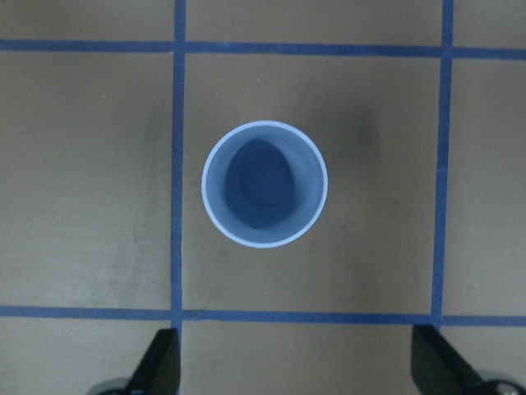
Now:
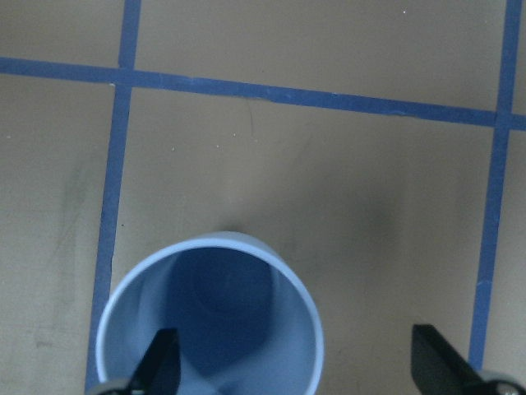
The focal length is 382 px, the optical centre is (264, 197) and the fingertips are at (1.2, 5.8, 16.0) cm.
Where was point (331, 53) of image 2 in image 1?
[321, 14]
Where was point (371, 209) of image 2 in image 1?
[358, 124]
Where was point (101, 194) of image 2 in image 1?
[170, 131]
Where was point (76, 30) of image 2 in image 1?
[143, 16]
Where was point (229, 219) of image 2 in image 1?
[260, 140]
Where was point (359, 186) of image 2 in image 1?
[348, 109]
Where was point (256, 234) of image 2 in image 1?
[279, 148]
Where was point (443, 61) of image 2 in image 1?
[401, 13]
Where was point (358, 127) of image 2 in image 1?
[344, 67]
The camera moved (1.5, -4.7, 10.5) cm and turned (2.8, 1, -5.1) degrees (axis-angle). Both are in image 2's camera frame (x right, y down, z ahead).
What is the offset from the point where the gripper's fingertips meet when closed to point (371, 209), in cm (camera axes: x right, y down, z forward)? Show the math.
Same point in image 1: (358, 124)
Lens distortion: small
With the camera's turn undone = (358, 124) rotated by (-2.8, -1, 5.1) degrees = (355, 152)
Shift in y = 152 - 209 = -57 px
Pixels from centre = 152 - 197 = -45 px
Depth = (focal length * move down - pixels from centre * move ahead) / shift = (382 * (-4.7) - (-45) * 10.5) / (-57) = (-1795.4 - (-472.5)) / (-57) = -1322.9 / (-57) = 23.2 cm
Right of the camera = (x - centre x) * depth / focal length = (371 - 264) * 23.2 / 382 = 6.5 cm
Down from the camera = (y - centre y) * depth / focal length = (209 - 197) * 23.2 / 382 = 0.7 cm
From the fingertips = (right, down, depth) - fingertips = (6.5, 0.7, 23.2) - (1.2, 5.8, 16.0) = (5.3, -5.1, 7.2) cm
Between the fingers? no
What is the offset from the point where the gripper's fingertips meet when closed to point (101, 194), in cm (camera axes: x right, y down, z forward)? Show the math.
Same point in image 1: (170, 131)
Lens distortion: small
With the camera's turn undone = (170, 131) rotated by (-2.8, -1, 5.1) degrees = (169, 141)
Shift in x = 169 - 101 = 68 px
Pixels from centre = 169 - 264 = -95 px
Depth = (focal length * move right - pixels from centre * move ahead) / shift = (382 * 1.5 - (-95) * 10.5) / 68 = (573 - (-997.5)) / 68 = 1570.5 / 68 = 23.1 cm
Right of the camera = (x - centre x) * depth / focal length = (101 - 264) * 23.1 / 382 = -9.9 cm
Down from the camera = (y - centre y) * depth / focal length = (194 - 197) * 23.1 / 382 = -0.2 cm
From the fingertips = (right, down, depth) - fingertips = (-9.9, -0.2, 23.1) - (1.2, 5.8, 16.0) = (-11.1, -6.0, 7.1) cm
Between the fingers? no
